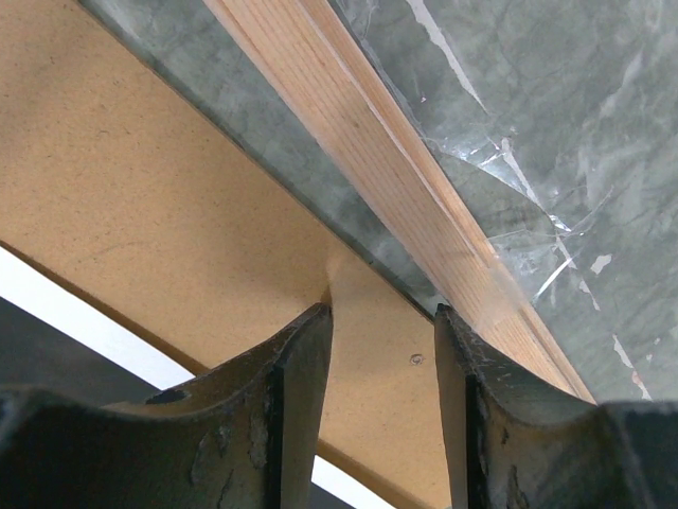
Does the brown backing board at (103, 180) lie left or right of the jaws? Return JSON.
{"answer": "left"}
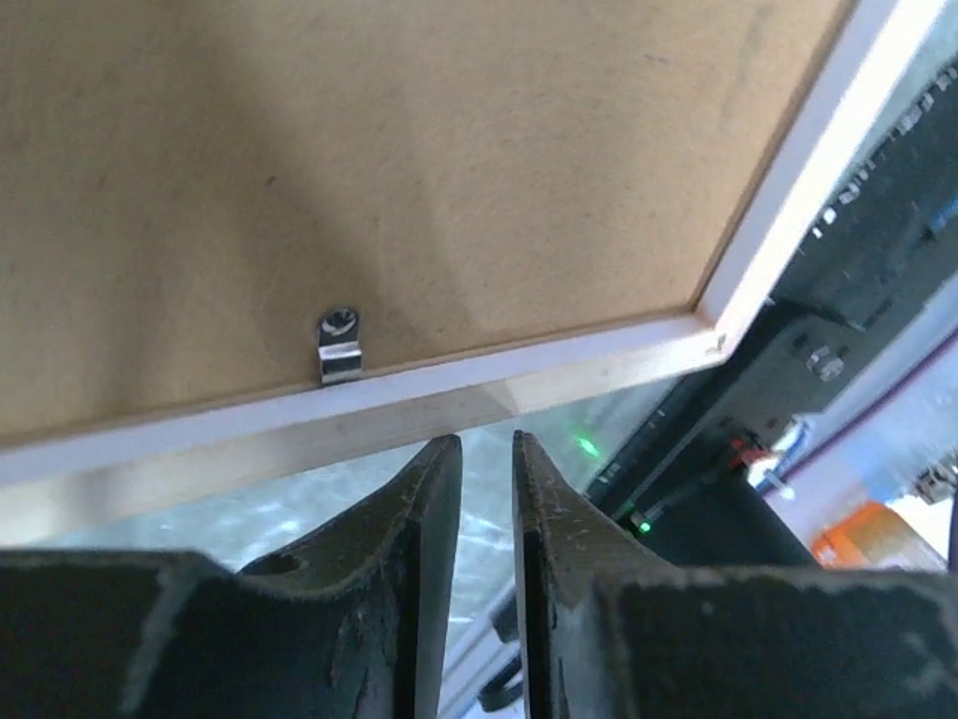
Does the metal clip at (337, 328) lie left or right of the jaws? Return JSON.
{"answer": "left"}
